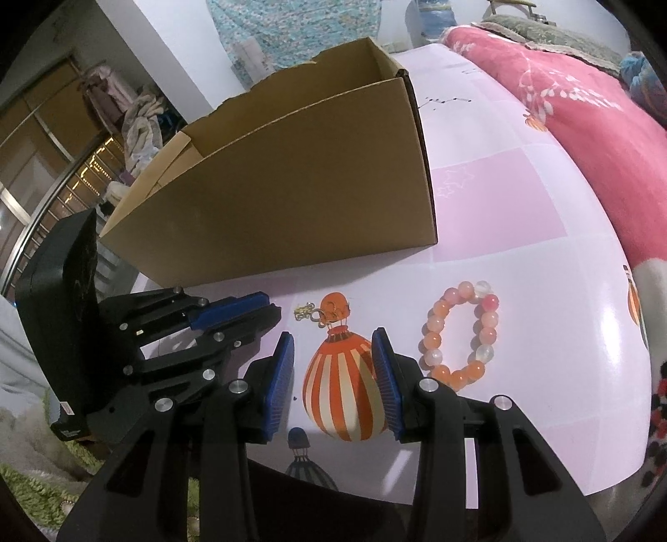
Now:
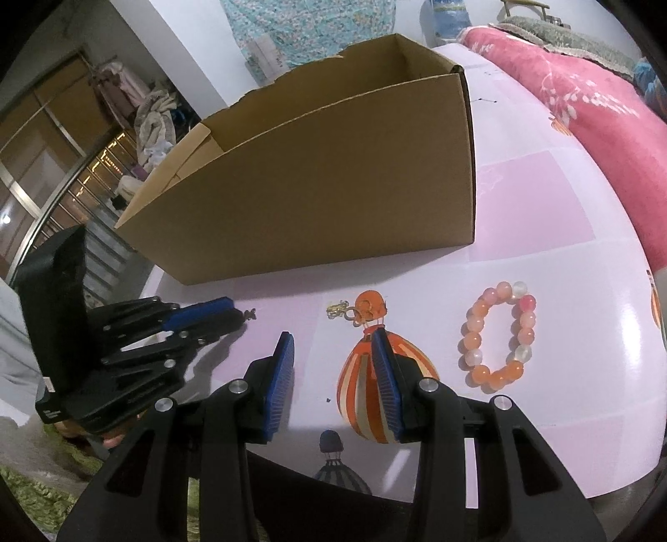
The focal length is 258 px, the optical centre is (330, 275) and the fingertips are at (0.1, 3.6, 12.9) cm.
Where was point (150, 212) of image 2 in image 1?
[135, 219]
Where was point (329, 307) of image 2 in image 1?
[296, 309]
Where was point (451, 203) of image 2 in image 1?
[410, 204]
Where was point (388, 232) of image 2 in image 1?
[351, 235]
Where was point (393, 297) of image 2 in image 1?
[356, 298]
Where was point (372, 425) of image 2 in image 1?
[335, 423]
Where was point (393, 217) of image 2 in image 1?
[354, 220]
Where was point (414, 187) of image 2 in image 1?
[372, 189]
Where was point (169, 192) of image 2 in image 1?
[151, 199]
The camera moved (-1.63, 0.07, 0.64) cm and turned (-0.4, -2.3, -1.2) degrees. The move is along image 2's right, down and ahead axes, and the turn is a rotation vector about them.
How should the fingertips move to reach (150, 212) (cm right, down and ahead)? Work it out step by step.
In image 1: (135, 219)
Lens distortion: too large to triangulate
Estimated depth: about 15.2 cm
Right of the camera: about -13.3 cm
Down from the camera: about -4.7 cm
From the fingertips = (right, down, depth) - fingertips = (-13.3, -4.7, 15.2) - (0.1, 3.6, 12.9) = (-13.4, -8.3, 2.3) cm
Is that point where the fingertips would close? no
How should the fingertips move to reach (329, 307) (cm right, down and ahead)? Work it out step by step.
In image 1: (296, 309)
Lens distortion: small
Corrected for the turn = (296, 309) rotated by (0.4, 2.3, 1.2) degrees = (306, 306)
Disparity in x = 306 - 329 = -23 px
Pixels from centre = 306 - 330 = -24 px
Depth = (focal length * move right - pixels from centre * move ahead) / disparity = (258 * (-1.63) - (-24) * 0.64) / (-23) = (-420.54 - (-15.36)) / (-23) = -405.18 / (-23) = 17.6 cm
Right of the camera = (x - centre x) * depth / focal length = (329 - 330) * 17.6 / 258 = -0.1 cm
Down from the camera = (y - centre y) * depth / focal length = (307 - 275) * 17.6 / 258 = 2.2 cm
From the fingertips = (right, down, depth) - fingertips = (-0.1, 2.2, 17.6) - (0.1, 3.6, 12.9) = (-0.2, -1.4, 4.7) cm
Is that point where the fingertips would close? no
